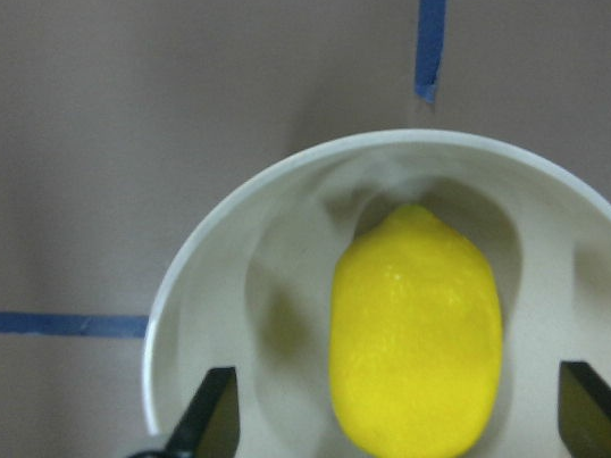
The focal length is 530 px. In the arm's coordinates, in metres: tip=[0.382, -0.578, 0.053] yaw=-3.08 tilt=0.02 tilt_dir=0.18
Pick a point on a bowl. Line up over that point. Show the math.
Bowl: at (243, 296)
Spot straight below the gripper: (394, 374)
Gap right in the picture ~ -0.052 m
Gap up in the picture ~ 0.015 m
Picture right, in the arm's axes = (cos(yaw), sin(yaw)) = (cos(-3.08), sin(-3.08)) = (-0.998, -0.062)
Picture up, in the arm's axes = (-sin(yaw), cos(yaw)) = (0.062, -0.998)
Move = gap right * picture right + gap up * picture up = -0.052 * (-0.998, -0.062) + 0.015 * (0.062, -0.998) = (0.053, -0.012) m
Goal = tip + move = (0.382, -0.578) + (0.053, -0.012) = (0.435, -0.590) m
Distance to move = sqrt(0.053**2 + (-0.012)**2) = 0.054 m
Already lined up (within 0.02 m)? 0.054 >= 0.02, so no
